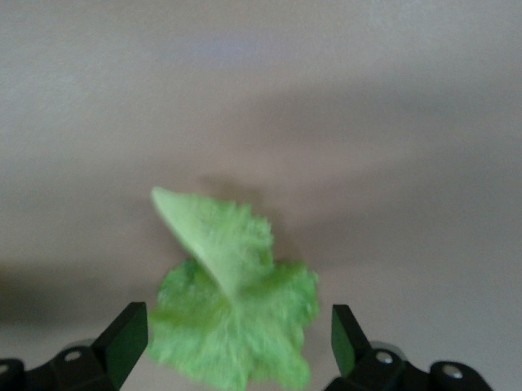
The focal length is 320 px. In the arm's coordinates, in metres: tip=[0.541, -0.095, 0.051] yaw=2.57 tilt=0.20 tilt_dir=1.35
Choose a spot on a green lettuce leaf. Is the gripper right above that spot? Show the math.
Green lettuce leaf: pixel (231, 315)
Going straight down, the gripper lands at: (241, 286)
Error right in the picture ~ -0.007 m
Error up in the picture ~ -0.022 m
Picture right, in the arm's axes = (cos(yaw), sin(yaw)) = (cos(2.57), sin(2.57)) = (-0.841, 0.541)
Picture up, in the arm's axes = (-sin(yaw), cos(yaw)) = (-0.541, -0.841)
Move = error right * picture right + error up * picture up = -0.007 * (-0.841, 0.541) + (-0.022) * (-0.541, -0.841) = (0.018, 0.015) m
New position = tip + move = (0.541, -0.095) + (0.018, 0.015) = (0.559, -0.080) m
Distance to move = sqrt(0.018**2 + 0.015**2) = 0.023 m
Lined up (within 0.02 m)? 0.023 >= 0.02, so no
